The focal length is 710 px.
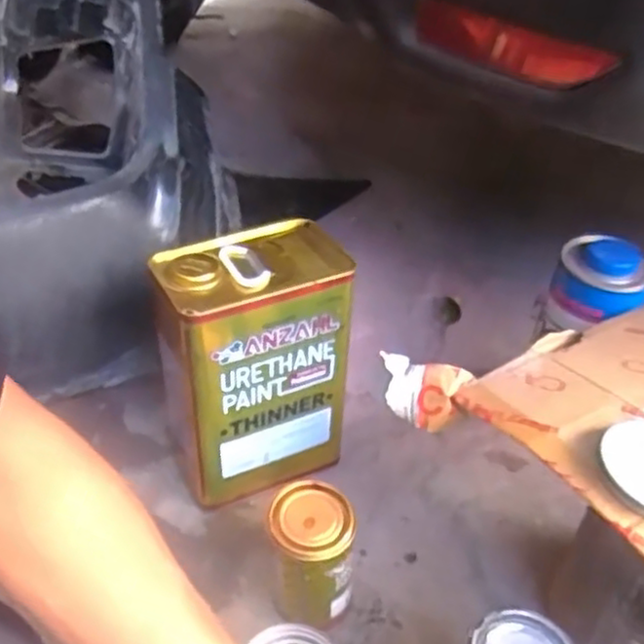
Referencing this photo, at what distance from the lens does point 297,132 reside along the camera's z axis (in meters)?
1.35

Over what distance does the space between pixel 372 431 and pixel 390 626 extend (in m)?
0.23

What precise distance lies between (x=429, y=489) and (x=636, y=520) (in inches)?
11.38

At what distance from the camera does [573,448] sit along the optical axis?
0.51 metres

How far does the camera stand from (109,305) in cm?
75.1

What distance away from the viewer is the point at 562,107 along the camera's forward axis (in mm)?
574

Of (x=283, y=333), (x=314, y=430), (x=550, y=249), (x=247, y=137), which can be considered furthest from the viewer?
(x=247, y=137)

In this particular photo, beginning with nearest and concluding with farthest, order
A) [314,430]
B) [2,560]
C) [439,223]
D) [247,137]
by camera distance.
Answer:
[2,560]
[314,430]
[439,223]
[247,137]

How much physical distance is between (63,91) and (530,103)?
1197 mm

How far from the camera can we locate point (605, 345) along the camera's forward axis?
61.3cm

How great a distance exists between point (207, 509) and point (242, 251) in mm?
267

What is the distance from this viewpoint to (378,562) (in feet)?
2.22

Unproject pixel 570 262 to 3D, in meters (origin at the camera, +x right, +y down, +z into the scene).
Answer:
(0.227, -0.054, 0.686)

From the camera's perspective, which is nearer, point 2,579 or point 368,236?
point 2,579

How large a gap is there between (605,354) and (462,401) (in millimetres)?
127

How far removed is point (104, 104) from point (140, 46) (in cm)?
68.8

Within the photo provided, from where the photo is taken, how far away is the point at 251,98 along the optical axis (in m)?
1.43

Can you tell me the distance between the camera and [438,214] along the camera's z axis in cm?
113.4

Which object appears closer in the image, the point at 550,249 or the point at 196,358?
the point at 196,358

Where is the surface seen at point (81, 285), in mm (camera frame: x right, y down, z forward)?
(-259, -39, 744)

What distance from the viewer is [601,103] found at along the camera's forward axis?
55.6 cm

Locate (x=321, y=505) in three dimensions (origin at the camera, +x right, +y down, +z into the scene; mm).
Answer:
(-1, 148, 570)
